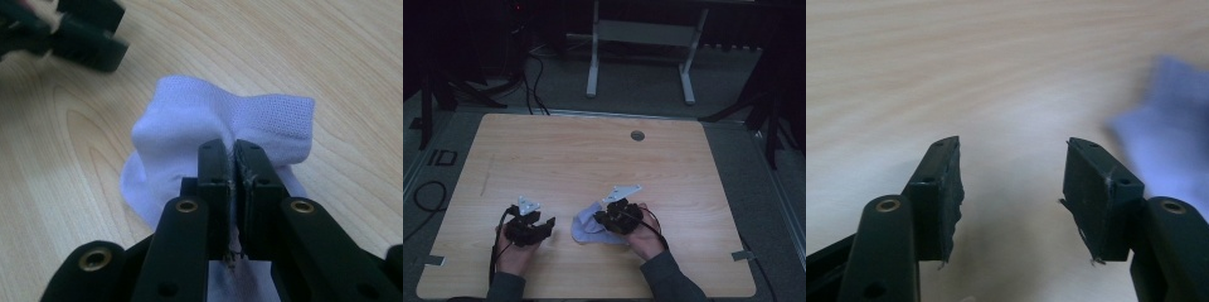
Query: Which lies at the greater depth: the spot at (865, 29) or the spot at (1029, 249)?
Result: the spot at (865, 29)
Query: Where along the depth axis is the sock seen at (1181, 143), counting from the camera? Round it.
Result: approx. 6 inches
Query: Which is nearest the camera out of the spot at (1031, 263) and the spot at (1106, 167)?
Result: the spot at (1106, 167)
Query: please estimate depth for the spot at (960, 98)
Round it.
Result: approx. 6 inches
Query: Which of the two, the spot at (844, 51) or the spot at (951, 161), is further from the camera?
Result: the spot at (844, 51)
